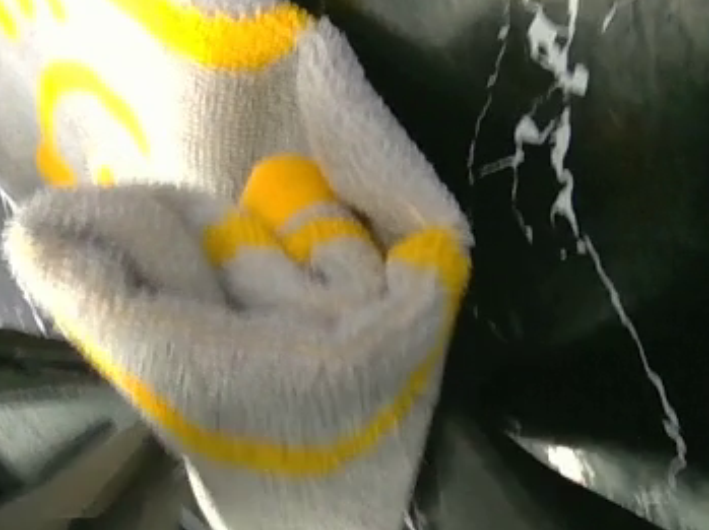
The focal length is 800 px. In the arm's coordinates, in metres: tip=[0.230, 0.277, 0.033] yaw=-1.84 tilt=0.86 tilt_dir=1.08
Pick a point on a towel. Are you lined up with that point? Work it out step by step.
Towel: pixel (252, 250)
Spot straight below the gripper: (396, 362)
Offset right in the picture ≈ -0.003 m
Offset up in the picture ≈ 0.042 m
Picture right, in the arm's axes = (cos(yaw), sin(yaw)) = (cos(-1.84), sin(-1.84)) = (-0.266, -0.964)
Picture up, in the arm's axes = (-sin(yaw), cos(yaw)) = (0.964, -0.266)
Move = offset right · picture right + offset up · picture up = -0.003 · (-0.266, -0.964) + 0.042 · (0.964, -0.266) = (0.041, -0.008) m
Goal = tip + move = (0.230, 0.277) + (0.041, -0.008) = (0.271, 0.269) m
Distance to move = √(0.041² + (-0.008)²) = 0.042 m
Lined up (within 0.02 m)? 0.042 ≥ 0.02, so no
